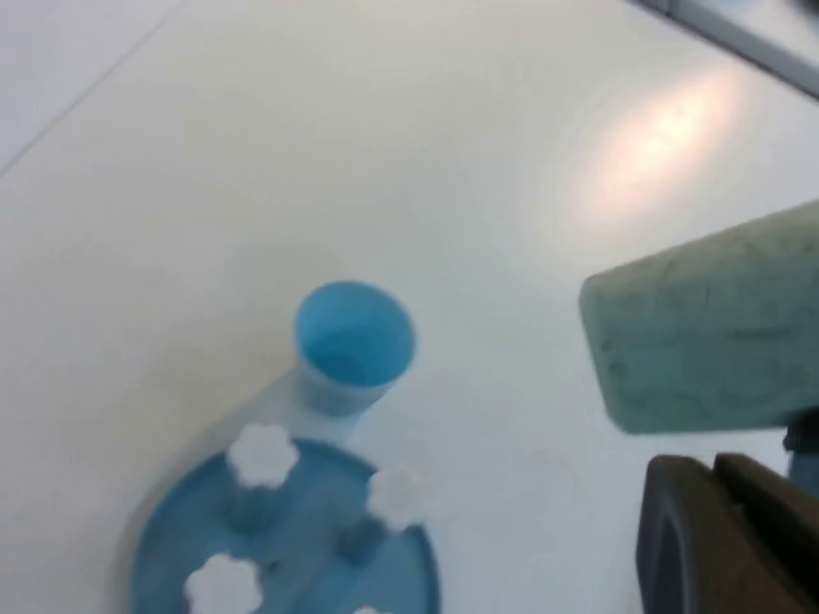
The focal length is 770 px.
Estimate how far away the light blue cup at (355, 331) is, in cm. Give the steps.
Physical size ≈ 9.1 cm
Edge pixels: (355, 282), (355, 412)
Apparent size = 412 - 282 = 130 px
Depth = focal length · physical size / apparent size = 770 · 9.1 / 130 = 53.9 cm
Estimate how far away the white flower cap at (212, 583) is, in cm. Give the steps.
Physical size ≈ 3.2 cm
Edge pixels: (184, 583), (257, 583)
Apparent size = 257 - 184 = 73 px
Depth = focal length · physical size / apparent size = 770 · 3.2 / 73 = 33.8 cm
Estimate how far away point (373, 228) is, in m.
0.65
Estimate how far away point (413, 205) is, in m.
0.67
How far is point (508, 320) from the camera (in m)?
0.64
